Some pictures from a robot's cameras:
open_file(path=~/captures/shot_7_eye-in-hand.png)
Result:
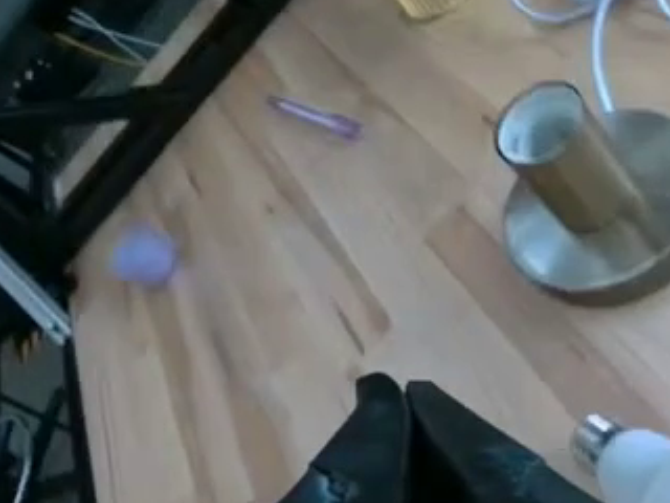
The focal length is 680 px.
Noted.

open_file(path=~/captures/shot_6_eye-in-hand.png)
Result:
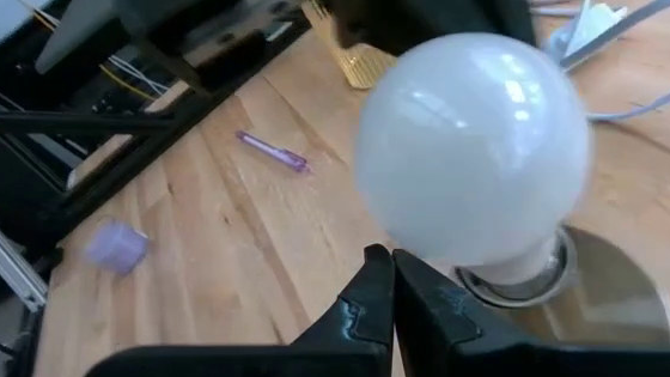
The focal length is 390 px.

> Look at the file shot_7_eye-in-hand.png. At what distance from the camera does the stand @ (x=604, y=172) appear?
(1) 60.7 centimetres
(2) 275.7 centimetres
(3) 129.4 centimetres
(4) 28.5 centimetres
4
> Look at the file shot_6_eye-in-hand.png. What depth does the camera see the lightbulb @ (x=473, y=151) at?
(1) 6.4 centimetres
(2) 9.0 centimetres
2
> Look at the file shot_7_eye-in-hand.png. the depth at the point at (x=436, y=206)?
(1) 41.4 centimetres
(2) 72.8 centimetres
1
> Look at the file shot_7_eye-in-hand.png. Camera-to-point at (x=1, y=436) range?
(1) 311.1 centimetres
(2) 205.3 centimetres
2
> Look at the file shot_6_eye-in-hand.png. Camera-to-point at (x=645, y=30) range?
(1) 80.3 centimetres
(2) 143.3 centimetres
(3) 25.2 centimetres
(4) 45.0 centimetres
3
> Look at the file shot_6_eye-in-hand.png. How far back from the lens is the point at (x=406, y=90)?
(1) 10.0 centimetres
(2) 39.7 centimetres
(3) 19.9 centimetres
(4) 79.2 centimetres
1
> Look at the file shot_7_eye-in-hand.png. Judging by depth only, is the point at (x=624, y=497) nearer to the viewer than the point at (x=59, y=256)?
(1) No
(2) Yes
2
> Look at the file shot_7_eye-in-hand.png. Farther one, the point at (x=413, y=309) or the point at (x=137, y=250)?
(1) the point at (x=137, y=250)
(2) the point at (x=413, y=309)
1
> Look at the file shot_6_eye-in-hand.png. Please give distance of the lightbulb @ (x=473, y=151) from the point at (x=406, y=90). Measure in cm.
2.4 centimetres
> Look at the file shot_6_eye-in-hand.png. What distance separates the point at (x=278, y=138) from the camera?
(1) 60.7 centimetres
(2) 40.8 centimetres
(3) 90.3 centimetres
2
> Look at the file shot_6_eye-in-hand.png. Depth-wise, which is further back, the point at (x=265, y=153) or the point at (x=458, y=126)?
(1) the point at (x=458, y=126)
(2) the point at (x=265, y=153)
2
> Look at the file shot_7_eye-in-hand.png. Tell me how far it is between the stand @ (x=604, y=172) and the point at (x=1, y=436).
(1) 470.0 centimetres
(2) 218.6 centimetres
2
